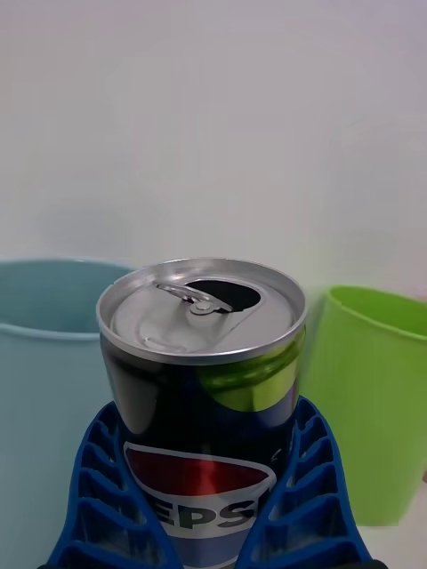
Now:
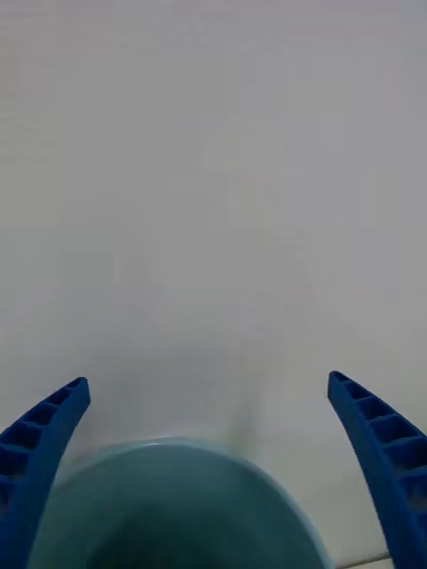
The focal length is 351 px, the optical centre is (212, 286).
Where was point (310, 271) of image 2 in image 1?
[193, 156]
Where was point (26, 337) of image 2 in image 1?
[22, 168]
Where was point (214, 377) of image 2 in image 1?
[135, 220]
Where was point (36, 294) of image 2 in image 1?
[34, 141]
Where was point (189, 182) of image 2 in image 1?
[127, 91]
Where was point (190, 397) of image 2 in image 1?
[119, 233]
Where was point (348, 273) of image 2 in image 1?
[216, 162]
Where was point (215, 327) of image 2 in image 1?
[137, 183]
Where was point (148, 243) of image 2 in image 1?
[101, 120]
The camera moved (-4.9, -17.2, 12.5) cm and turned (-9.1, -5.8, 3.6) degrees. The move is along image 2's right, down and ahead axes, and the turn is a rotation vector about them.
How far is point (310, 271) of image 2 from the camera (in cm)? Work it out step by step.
Same point in image 1: (193, 156)
Lens distortion: small
Corrected for the turn = (193, 156) rotated by (9.1, 5.8, -3.6) degrees = (218, 89)
Parallax in y = 89 - 271 = -182 px
Pixels from centre = 89 - 286 = -197 px
Depth = (focal length * move down - pixels from centre * move ahead) / parallax = (351 * (-17.2) - (-197) * 12.5) / (-182) = (-6037.2 - (-2462.5)) / (-182) = -3574.7 / (-182) = 19.6 cm
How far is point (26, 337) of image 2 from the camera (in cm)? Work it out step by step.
Same point in image 1: (22, 168)
Lens distortion: small
Corrected for the turn = (22, 168) rotated by (9.1, 5.8, -3.6) degrees = (47, 121)
Parallax in y = 121 - 337 = -216 px
Pixels from centre = 121 - 286 = -165 px
Depth = (focal length * move down - pixels from centre * move ahead) / parallax = (351 * (-17.2) - (-165) * 12.5) / (-216) = (-6037.2 - (-2062.5)) / (-216) = -3974.7 / (-216) = 18.4 cm
